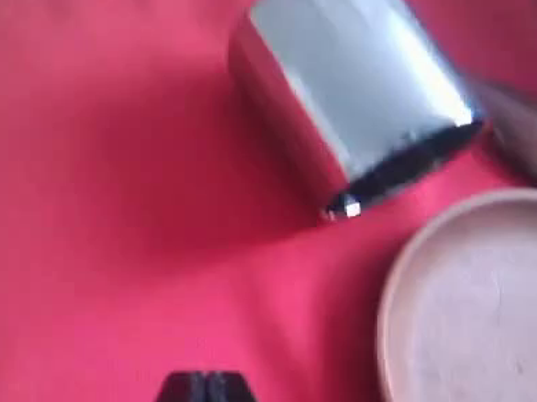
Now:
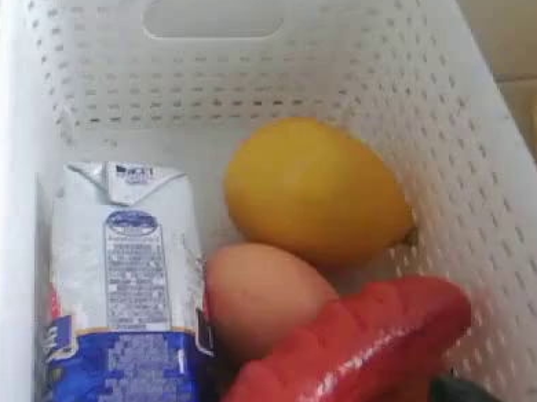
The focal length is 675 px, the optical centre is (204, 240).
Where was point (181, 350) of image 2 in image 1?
out of view
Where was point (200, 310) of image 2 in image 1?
out of view
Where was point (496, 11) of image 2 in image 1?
out of view
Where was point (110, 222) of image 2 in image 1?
out of view
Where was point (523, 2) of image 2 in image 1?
out of view
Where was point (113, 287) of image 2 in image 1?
out of view
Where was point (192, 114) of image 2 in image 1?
out of view
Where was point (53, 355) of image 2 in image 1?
out of view
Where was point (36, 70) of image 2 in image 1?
out of view
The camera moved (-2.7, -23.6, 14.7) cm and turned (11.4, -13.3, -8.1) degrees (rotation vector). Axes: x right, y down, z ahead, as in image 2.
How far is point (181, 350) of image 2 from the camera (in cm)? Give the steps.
Match in image 1: out of view, so can't triangulate
Depth ≈ 18.9 cm
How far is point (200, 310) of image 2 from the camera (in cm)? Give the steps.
Match in image 1: out of view, so can't triangulate
Depth ≈ 20.3 cm
